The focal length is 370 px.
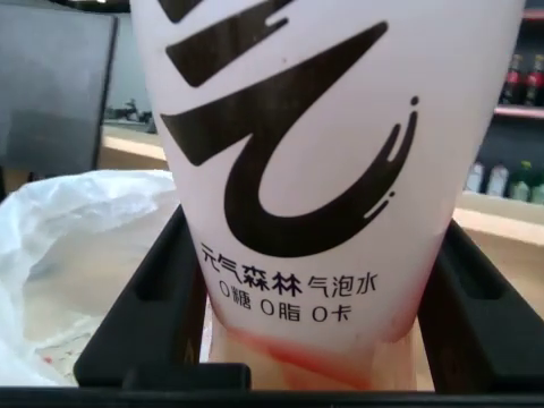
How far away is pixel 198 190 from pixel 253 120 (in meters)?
0.020

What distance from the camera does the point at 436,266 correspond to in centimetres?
8.8

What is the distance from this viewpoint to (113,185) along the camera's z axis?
456 mm

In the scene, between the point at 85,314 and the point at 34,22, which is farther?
the point at 34,22

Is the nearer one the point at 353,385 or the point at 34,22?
the point at 353,385

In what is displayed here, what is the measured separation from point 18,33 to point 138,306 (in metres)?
0.800

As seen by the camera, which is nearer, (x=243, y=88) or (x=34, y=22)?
(x=243, y=88)

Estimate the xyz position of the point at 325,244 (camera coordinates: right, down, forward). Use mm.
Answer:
(10, 7, 67)

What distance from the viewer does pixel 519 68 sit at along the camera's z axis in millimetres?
1934

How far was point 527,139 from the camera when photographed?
5.535 feet

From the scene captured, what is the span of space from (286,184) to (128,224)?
0.468 m

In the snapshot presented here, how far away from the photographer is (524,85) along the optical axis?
1.910m

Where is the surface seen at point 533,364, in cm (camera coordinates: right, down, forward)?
(4.6, 2.8, 6.3)

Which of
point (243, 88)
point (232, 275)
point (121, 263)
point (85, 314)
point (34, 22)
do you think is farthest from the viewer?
point (34, 22)

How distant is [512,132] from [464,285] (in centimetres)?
201.2

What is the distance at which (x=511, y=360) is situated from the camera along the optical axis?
0.064 metres

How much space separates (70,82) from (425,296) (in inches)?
28.49

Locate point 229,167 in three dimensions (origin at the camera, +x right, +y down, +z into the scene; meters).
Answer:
(-0.007, -0.006, 0.062)

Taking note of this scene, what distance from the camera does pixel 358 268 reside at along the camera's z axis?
2.76 inches

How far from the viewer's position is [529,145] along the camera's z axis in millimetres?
1680

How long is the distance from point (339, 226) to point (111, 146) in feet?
2.054

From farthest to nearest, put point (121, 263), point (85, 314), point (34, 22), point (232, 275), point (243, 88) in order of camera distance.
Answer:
point (34, 22), point (121, 263), point (85, 314), point (232, 275), point (243, 88)

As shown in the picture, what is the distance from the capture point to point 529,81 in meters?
1.882
